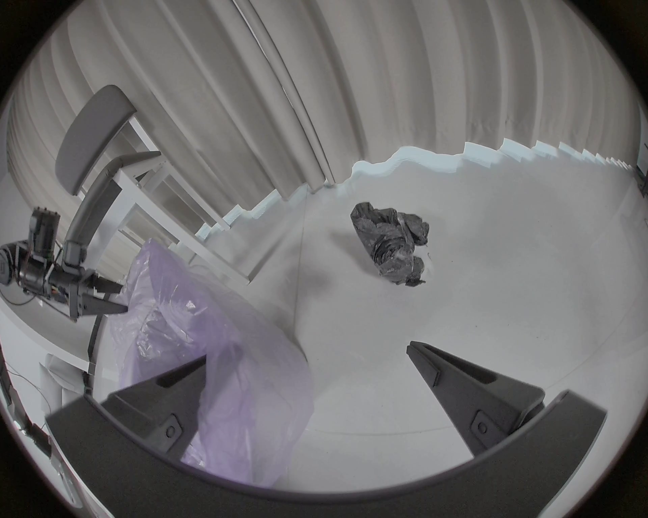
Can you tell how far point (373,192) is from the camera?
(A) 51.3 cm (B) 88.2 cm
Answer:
(A)
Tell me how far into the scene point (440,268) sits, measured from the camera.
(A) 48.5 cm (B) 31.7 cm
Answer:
(B)
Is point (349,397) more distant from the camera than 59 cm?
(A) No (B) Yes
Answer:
(A)
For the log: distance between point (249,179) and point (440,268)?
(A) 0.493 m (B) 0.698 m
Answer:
(B)
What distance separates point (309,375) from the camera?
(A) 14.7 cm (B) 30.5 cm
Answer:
(B)
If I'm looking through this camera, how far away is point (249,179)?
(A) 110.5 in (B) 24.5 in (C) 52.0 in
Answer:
(B)
